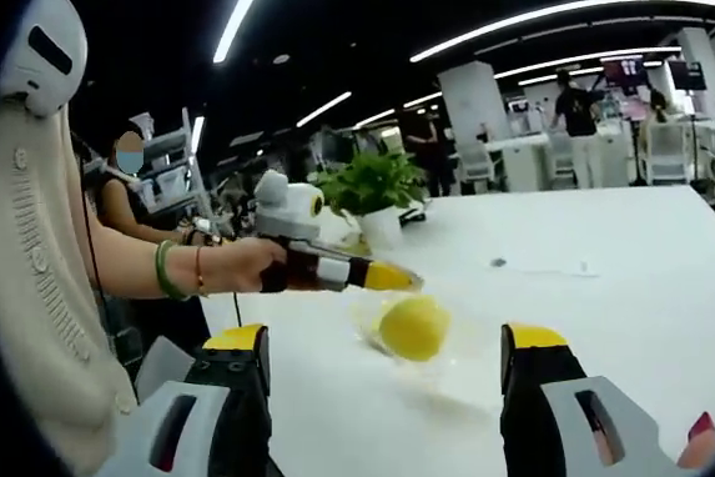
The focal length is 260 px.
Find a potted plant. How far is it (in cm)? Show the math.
Pixel: (374, 185)
Edges: (353, 215), (406, 158)
Size in the image = √((406 - 353)² + (215 - 158)²) = 78 px
True size ≈ 26.1 cm
Distance from the camera = focal length × true size / size in the image = 260 × 26.1 / 78 = 87.0 cm
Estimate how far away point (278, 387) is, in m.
0.357
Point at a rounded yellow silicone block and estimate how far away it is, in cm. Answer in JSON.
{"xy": [413, 329], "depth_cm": 26.3}
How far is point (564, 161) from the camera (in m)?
2.477
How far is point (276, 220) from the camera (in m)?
0.265
